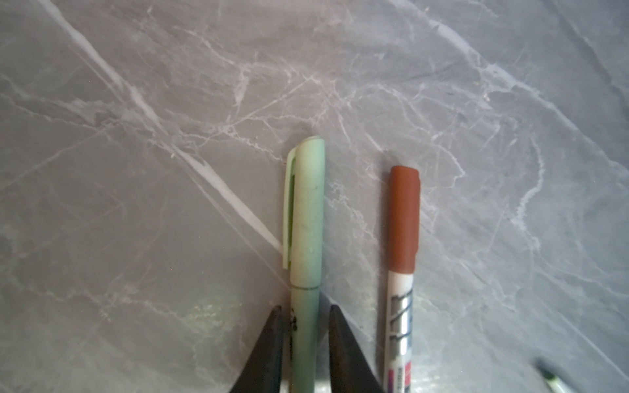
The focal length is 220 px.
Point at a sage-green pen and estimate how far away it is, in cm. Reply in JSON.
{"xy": [303, 340], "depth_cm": 8.6}
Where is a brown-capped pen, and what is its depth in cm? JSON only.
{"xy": [403, 221], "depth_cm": 9.2}
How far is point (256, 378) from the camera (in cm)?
5.9
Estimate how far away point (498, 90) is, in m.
0.107
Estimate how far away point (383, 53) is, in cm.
10.6
